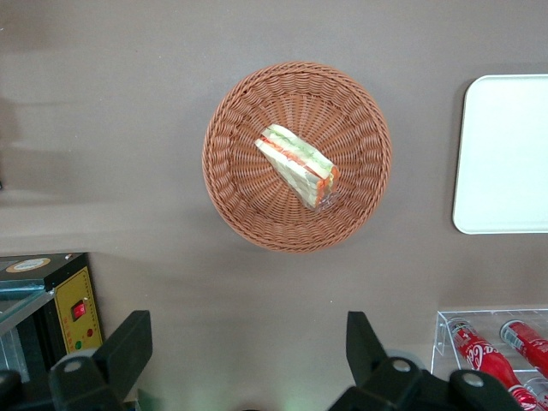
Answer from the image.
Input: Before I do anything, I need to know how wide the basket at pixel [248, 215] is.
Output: 0.291 meters
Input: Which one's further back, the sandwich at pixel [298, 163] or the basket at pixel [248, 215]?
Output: The basket is the farther one.
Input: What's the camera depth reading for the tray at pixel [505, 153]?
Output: Its depth is about 0.562 meters.
